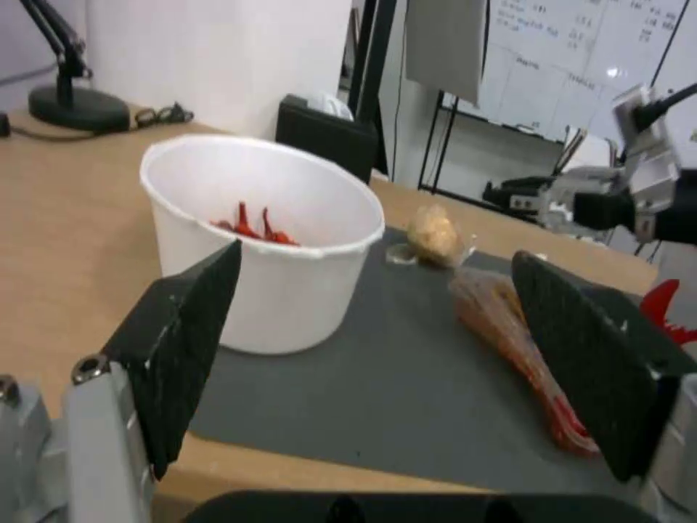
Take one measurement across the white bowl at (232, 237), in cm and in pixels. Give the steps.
Actual span ≈ 17.4 cm
Opposite edges: (153, 209), (357, 281)
Apparent span = √((357 - 153)² + (281 - 209)²) = 216 px
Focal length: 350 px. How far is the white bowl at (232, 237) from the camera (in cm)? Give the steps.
Depth = focal length × actual span / apparent span = 350 × 17.4 / 216 = 28.2 cm
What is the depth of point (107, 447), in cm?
6.0
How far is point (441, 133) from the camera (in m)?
3.018
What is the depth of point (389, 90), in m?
2.904
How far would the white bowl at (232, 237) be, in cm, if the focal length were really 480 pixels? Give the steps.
Depth = focal length × actual span / apparent span = 480 × 17.4 / 216 = 38.7 cm
